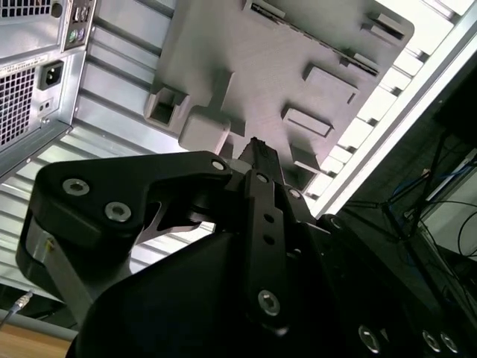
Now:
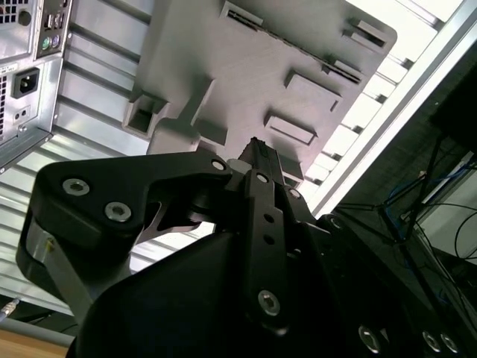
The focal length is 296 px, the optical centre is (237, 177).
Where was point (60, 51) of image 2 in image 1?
[84, 44]
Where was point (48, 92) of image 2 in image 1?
[70, 85]
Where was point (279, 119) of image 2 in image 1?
[297, 112]
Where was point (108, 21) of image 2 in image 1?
[131, 14]
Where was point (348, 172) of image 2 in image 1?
[361, 166]
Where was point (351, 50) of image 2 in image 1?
[369, 43]
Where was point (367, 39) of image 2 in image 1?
[387, 32]
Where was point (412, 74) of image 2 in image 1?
[427, 68]
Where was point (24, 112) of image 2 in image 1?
[47, 104]
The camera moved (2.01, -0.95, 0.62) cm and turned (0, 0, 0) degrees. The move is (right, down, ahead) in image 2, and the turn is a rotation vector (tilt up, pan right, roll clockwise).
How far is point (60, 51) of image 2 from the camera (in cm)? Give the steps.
Same point in image 1: (84, 44)
Lens distortion: small
Without the rotation = (84, 44) rotated by (0, 0, 0) degrees = (84, 44)
Parallax in x = 84 − 60 = 24 px
Pixels from centre = 84 − 237 = -153 px
Depth = (focal length × move right − pixels from centre × move ahead) ÷ parallax = (296 × 2.01 − (-153) × 0.62) ÷ 24 = (594.96 − (-94.86)) ÷ 24 = 689.82 ÷ 24 = 28.7 cm
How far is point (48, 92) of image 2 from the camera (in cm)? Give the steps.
Same point in image 1: (70, 85)
Lens distortion: small
Without the rotation = (70, 85) rotated by (0, 0, 0) degrees = (70, 85)
Parallax in x = 70 − 48 = 22 px
Pixels from centre = 70 − 237 = -167 px
Depth = (focal length × move right − pixels from centre × move ahead) ÷ parallax = (296 × 2.01 − (-167) × 0.62) ÷ 22 = (594.96 − (-103.54)) ÷ 22 = 698.5 ÷ 22 = 31.8 cm
